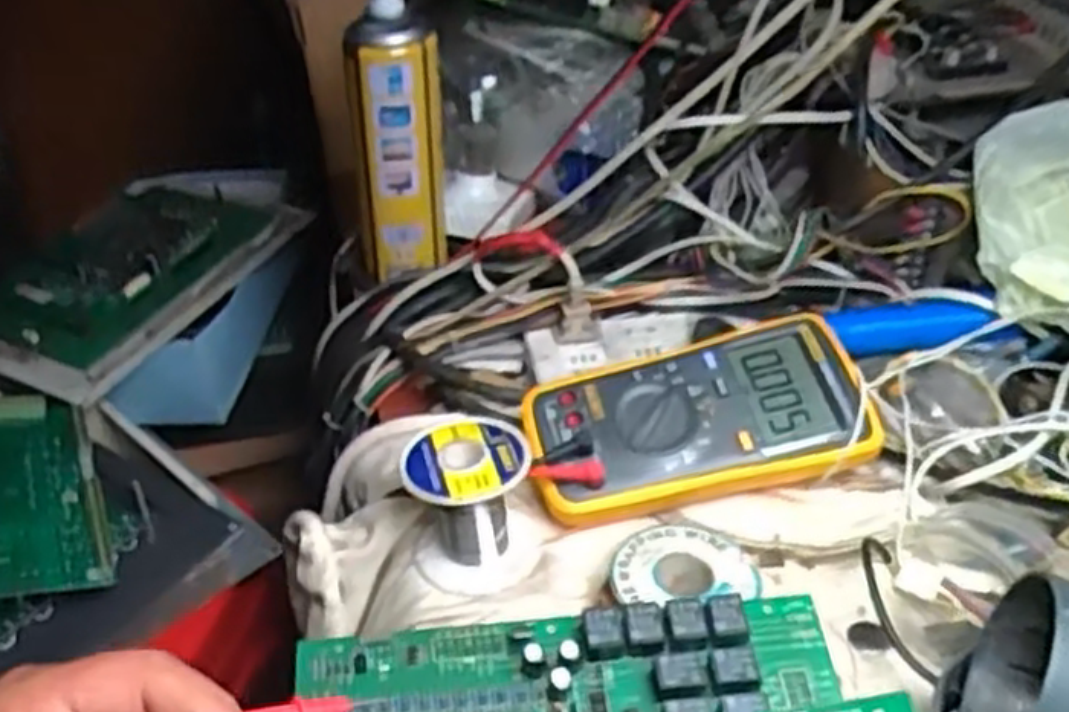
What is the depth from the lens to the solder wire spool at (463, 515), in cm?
54.5
